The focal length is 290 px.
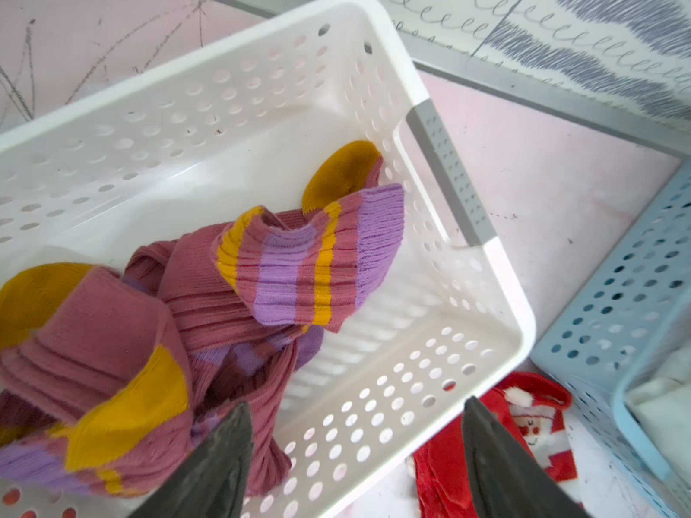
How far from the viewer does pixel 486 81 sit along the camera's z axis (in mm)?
263

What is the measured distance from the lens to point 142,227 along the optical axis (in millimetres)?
203

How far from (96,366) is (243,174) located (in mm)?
133

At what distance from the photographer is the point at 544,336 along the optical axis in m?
0.247

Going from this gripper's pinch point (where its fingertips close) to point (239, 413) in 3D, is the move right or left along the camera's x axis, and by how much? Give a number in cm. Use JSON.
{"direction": "left", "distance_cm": 3.6}

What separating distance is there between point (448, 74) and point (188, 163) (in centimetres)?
22.9

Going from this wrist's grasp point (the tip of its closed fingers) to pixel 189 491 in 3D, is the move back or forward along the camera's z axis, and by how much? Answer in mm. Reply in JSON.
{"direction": "back", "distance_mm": 31}

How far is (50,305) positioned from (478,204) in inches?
10.47

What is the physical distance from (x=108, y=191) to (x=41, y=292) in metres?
0.073

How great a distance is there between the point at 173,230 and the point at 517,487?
0.727 feet

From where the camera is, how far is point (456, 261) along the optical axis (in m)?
0.187

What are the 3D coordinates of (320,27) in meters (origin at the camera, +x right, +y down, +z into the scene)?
(-0.013, -0.115, 0.152)

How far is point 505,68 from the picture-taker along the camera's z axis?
26.6 cm

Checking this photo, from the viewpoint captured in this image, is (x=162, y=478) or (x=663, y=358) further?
(x=663, y=358)

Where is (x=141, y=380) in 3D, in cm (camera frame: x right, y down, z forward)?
(-8.0, 4.5, 11.9)

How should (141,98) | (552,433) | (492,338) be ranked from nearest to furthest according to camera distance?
(141,98), (492,338), (552,433)

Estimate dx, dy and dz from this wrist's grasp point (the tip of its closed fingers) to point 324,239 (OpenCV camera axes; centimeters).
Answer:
(-1.5, -5.8, 6.0)

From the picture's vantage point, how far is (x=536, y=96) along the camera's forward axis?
0.271m

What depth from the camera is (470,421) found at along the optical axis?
0.088 metres

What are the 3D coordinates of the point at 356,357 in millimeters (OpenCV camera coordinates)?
(9, 70, 224)

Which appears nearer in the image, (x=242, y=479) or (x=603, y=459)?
(x=242, y=479)

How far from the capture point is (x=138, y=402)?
119mm

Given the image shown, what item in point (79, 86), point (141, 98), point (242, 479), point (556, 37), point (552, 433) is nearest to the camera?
point (242, 479)

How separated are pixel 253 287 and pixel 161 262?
7.3 cm

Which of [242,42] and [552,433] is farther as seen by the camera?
[552,433]

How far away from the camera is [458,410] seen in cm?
15.4

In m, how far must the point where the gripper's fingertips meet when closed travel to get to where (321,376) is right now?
0.130
